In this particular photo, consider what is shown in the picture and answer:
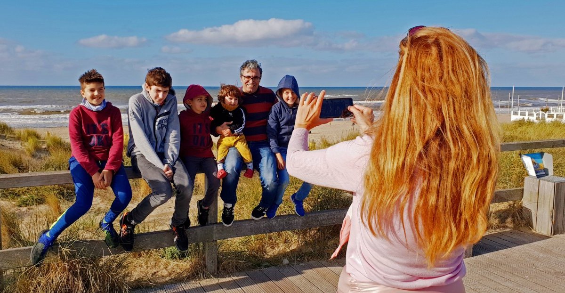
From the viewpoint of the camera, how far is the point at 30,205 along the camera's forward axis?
639 cm

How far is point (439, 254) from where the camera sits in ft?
4.55

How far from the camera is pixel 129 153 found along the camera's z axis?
339 centimetres

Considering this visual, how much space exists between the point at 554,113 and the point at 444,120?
1883 centimetres

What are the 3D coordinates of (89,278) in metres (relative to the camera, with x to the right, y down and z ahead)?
(-1.31, 0.89, 3.14)

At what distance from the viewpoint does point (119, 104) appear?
37.1 m

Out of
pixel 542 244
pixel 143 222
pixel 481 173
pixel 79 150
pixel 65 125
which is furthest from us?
pixel 65 125

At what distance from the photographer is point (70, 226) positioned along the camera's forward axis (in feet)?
12.6

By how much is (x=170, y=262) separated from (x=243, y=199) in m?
1.23

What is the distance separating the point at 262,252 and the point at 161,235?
1.25 metres

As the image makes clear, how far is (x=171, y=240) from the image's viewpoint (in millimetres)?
3422

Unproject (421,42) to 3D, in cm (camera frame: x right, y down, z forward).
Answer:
(41, -30, 135)

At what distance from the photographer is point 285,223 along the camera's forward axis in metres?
3.85

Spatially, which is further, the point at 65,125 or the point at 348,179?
the point at 65,125

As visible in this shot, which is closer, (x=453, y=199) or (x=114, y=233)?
(x=453, y=199)

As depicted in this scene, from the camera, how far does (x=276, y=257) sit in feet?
13.7

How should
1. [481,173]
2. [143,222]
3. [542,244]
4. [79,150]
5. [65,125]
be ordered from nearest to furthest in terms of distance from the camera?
[481,173]
[79,150]
[542,244]
[143,222]
[65,125]

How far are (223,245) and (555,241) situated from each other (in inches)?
128

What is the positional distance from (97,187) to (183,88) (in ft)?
241

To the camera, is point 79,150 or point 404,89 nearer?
point 404,89

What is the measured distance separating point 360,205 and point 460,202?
0.97 feet

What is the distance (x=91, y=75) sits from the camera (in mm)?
3342

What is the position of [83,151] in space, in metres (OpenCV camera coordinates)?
(-1.35, 0.03, 3.14)
